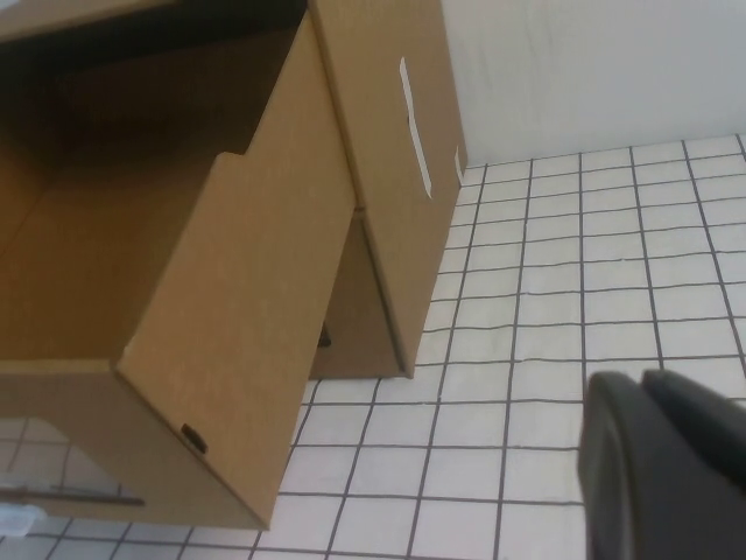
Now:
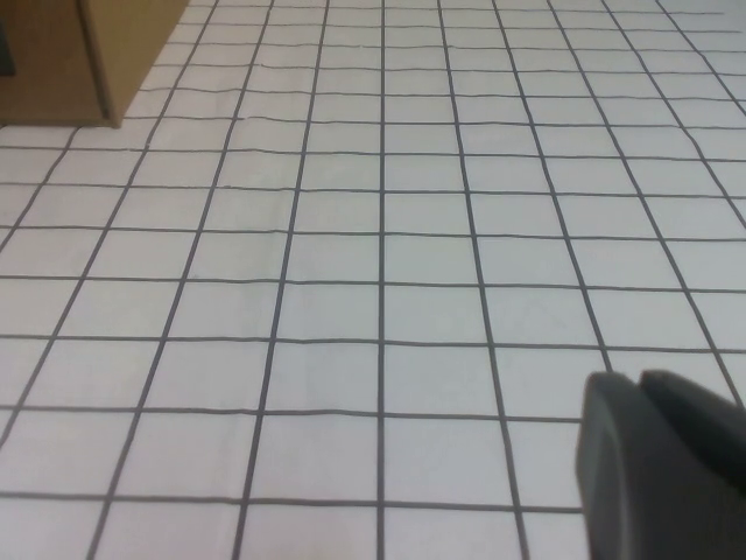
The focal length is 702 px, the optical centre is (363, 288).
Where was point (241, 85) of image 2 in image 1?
[513, 320]
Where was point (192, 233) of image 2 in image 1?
[494, 504]
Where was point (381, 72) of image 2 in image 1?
[649, 292]
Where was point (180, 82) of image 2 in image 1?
[457, 320]
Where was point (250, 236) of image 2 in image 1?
[548, 508]
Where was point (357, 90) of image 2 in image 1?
[627, 317]
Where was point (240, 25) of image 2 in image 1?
[501, 245]
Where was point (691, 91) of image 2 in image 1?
out of view
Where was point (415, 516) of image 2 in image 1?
out of view
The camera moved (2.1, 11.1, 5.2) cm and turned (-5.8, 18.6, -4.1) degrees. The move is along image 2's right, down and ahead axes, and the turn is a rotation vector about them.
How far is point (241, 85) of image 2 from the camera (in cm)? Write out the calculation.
In image 1: (513, 320)
Lens distortion: small
Corrected for the turn = (513, 320) rotated by (5.8, -18.6, 4.1) degrees = (282, 251)
Shift in y = 251 − 85 = 166 px
Pixels from centre = 251 − 288 = -37 px
Depth = (focal length × move down − pixels from centre × move ahead) ÷ shift = (702 × 11.1 − (-37) × 5.2) ÷ 166 = (7792.2 − (-192.4)) ÷ 166 = 7984.6 ÷ 166 = 48.1 cm
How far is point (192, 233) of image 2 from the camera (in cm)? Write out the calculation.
In image 1: (494, 504)
Lens distortion: small
Corrected for the turn = (494, 504) rotated by (5.8, -18.6, 4.1) degrees = (251, 428)
Shift in y = 428 − 233 = 195 px
Pixels from centre = 428 − 288 = 140 px
Depth = (focal length × move down − pixels from centre × move ahead) ÷ shift = (702 × 11.1 − 140 × 5.2) ÷ 195 = (7792.2 − 728) ÷ 195 = 7064.2 ÷ 195 = 36.2 cm
